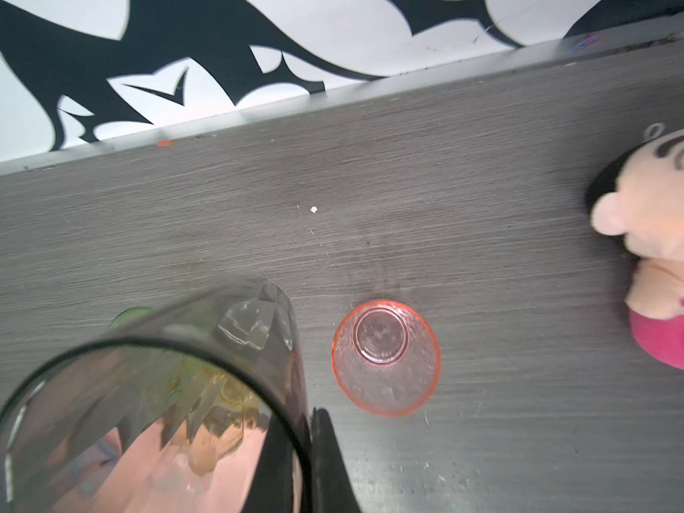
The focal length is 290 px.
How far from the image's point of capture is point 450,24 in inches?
11.86

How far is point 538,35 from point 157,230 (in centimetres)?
48.9

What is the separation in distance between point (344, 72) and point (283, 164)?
123 millimetres

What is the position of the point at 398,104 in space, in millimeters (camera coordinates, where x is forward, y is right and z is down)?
(337, 63, -162)

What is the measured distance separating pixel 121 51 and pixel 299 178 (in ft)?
0.698

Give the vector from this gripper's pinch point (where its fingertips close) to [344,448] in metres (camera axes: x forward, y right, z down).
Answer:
(0.222, 0.012, 0.147)

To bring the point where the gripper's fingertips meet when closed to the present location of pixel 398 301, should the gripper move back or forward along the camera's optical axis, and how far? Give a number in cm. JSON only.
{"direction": "forward", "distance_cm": 22.3}

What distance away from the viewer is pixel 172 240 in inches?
13.88

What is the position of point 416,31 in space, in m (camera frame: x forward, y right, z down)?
(0.302, 0.074, -0.215)

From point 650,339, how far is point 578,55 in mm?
268

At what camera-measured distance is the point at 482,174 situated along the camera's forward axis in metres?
0.322

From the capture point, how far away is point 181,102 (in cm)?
35.1

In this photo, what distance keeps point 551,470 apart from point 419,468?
12.3 centimetres

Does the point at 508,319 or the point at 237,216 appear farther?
the point at 237,216

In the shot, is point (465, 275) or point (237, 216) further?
point (237, 216)

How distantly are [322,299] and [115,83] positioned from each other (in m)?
0.331

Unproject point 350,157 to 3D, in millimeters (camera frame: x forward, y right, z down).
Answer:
(337, 8, -108)

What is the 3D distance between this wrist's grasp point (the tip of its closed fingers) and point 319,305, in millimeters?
236

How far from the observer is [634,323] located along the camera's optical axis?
0.277m

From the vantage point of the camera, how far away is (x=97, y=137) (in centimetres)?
39.3

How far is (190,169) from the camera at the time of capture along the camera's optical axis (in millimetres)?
357

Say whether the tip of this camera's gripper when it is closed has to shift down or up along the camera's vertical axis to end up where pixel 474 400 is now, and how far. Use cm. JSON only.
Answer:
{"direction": "down", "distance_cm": 8.8}

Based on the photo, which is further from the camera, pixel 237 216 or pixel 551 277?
pixel 237 216

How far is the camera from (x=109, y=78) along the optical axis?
29.7 centimetres

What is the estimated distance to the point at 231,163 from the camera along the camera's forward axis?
352 millimetres
